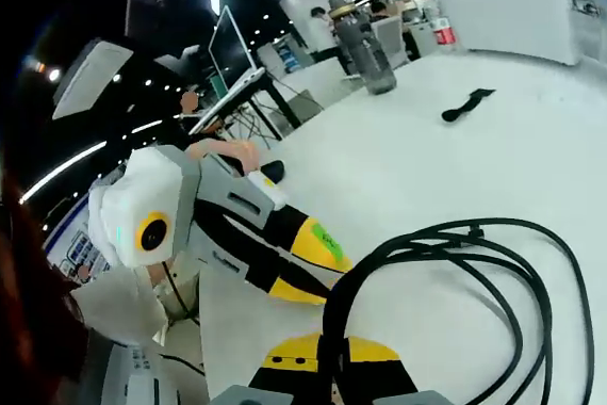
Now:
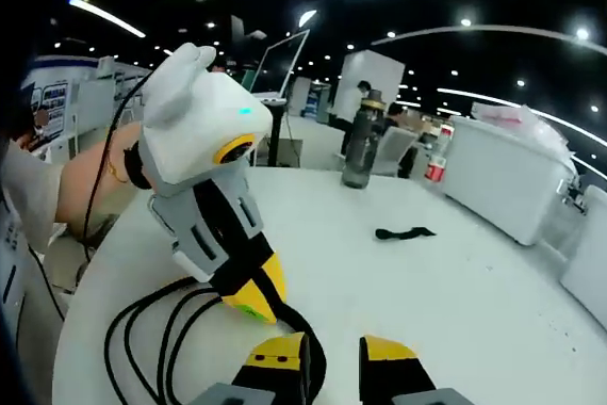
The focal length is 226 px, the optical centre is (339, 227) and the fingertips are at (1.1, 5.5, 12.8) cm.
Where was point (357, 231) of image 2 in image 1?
[423, 126]
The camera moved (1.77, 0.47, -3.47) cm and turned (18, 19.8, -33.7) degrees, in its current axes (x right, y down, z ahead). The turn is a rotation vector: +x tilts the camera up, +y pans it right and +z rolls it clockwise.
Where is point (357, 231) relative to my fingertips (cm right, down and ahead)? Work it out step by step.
In image 1: (423, 126)
Lens distortion: too large to triangulate
Estimated depth ≈ 35.2 cm
Right of the camera = (x - centre x) × depth / focal length = (357 - 339) × 35.2 / 226 = 2.8 cm
Down from the camera = (y - centre y) × depth / focal length = (231 - 227) × 35.2 / 226 = 0.6 cm
From the fingertips = (right, down, depth) - fingertips = (2.8, 0.6, 35.2) - (1.1, 5.5, 12.8) = (1.7, -4.9, 22.4) cm
Between the fingers? no
